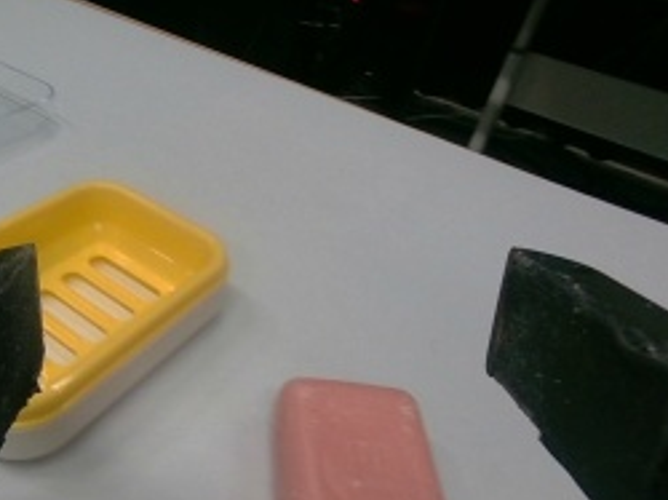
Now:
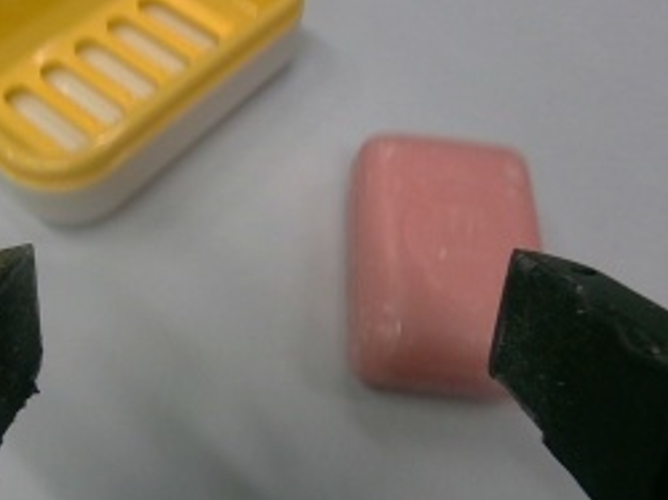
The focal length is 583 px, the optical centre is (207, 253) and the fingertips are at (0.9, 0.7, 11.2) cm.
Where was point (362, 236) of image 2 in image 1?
[286, 469]
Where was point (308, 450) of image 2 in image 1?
out of view
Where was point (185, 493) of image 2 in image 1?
out of view
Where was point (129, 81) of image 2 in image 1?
[82, 327]
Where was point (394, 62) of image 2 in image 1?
[305, 314]
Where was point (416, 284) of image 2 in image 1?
out of view
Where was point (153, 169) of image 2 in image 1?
[102, 407]
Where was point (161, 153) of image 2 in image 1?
[110, 392]
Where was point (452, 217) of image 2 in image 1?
[362, 450]
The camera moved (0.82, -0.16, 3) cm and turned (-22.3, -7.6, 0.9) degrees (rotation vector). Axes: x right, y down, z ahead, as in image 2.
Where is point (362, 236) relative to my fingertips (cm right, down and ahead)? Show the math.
In image 1: (286, 469)
Lens distortion: small
Without the rotation = (286, 469) rotated by (22.3, 7.6, -0.9) degrees = (362, 233)
Disparity in y = 233 − 236 = -3 px, too small to triangulate
Estimated depth ≈ 17.3 cm
Right of the camera = (x − centre x) × depth ÷ focal length = (362 − 207) × 17.3 ÷ 583 = 4.6 cm
Down from the camera = (y − centre y) × depth ÷ focal length = (236 − 253) × 17.3 ÷ 583 = -0.5 cm
From the fingertips = (right, down, depth) − fingertips = (4.6, -0.5, 17.3) − (0.9, 0.7, 11.2) = (3.7, -1.2, 6.1) cm
Between the fingers? no
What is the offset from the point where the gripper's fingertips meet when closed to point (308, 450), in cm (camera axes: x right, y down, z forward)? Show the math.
In image 1: out of view, so can't triangulate
Estimated depth ≈ 16.4 cm
Right of the camera = (x − centre x) × depth ÷ focal length = (308 − 207) × 16.4 ÷ 583 = 2.8 cm
Down from the camera = (y − centre y) × depth ÷ focal length = (450 − 253) × 16.4 ÷ 583 = 5.5 cm
From the fingertips = (right, down, depth) − fingertips = (2.8, 5.5, 16.4) − (0.9, 0.7, 11.2) = (1.9, 4.8, 5.2) cm
Between the fingers? no
